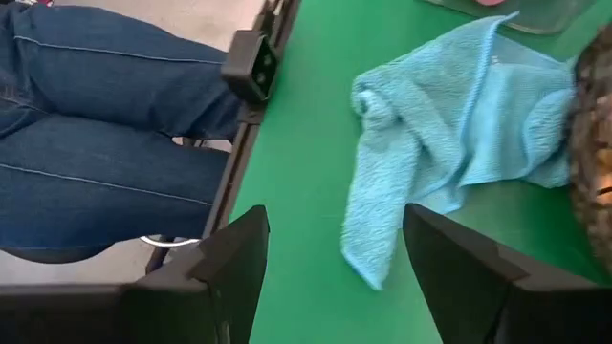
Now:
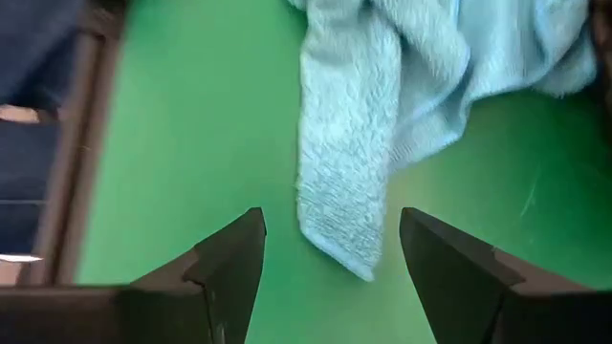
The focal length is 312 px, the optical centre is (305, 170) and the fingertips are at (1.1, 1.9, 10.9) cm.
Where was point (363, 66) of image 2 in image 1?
[394, 155]
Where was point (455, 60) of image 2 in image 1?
[453, 158]
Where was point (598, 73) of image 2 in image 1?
[570, 177]
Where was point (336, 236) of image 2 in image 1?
[361, 258]
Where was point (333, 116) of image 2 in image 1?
[370, 184]
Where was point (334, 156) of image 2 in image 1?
[367, 209]
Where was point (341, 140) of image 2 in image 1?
[373, 201]
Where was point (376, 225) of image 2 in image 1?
[387, 254]
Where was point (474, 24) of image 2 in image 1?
[474, 137]
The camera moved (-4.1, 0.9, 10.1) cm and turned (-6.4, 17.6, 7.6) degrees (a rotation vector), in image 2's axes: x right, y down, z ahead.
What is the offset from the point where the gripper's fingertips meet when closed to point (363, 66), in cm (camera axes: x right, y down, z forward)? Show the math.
Same point in image 1: (394, 155)
Lens distortion: small
Without the rotation = (394, 155) rotated by (6.4, -17.6, -7.6) degrees = (292, 116)
Shift in x = 292 - 363 = -71 px
Pixels from centre = 292 - 305 = -13 px
Depth = (focal length · move right - pixels from centre · move ahead) / shift = (312 · (-4.1) - (-13) · 10.1) / (-71) = (-1279.2 - (-131.3)) / (-71) = -1147.9 / (-71) = 16.2 cm
Right of the camera = (x - centre x) · depth / focal length = (363 - 305) · 16.2 / 312 = 3.0 cm
Down from the camera = (y - centre y) · depth / focal length = (66 - 170) · 16.2 / 312 = -5.4 cm
From the fingertips = (right, down, depth) - fingertips = (3.0, -5.4, 16.2) - (1.1, 1.9, 10.9) = (1.9, -7.3, 5.3) cm
If I closed now, would that point be between the fingertips? no
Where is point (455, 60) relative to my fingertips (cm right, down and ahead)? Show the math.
Same point in image 1: (453, 158)
Lens distortion: small
Without the rotation = (453, 158) rotated by (6.4, -17.6, -7.6) degrees = (344, 113)
Shift in x = 344 - 455 = -111 px
Pixels from centre = 344 - 305 = 39 px
Depth = (focal length · move right - pixels from centre · move ahead) / shift = (312 · (-4.1) - 39 · 10.1) / (-111) = (-1279.2 - 393.9) / (-111) = -1673.1 / (-111) = 15.1 cm
Right of the camera = (x - centre x) · depth / focal length = (455 - 305) · 15.1 / 312 = 7.3 cm
Down from the camera = (y - centre y) · depth / focal length = (60 - 170) · 15.1 / 312 = -5.3 cm
From the fingertips = (right, down, depth) - fingertips = (7.3, -5.3, 15.1) - (1.1, 1.9, 10.9) = (6.2, -7.2, 4.2) cm
If I closed now, would that point be between the fingertips? no
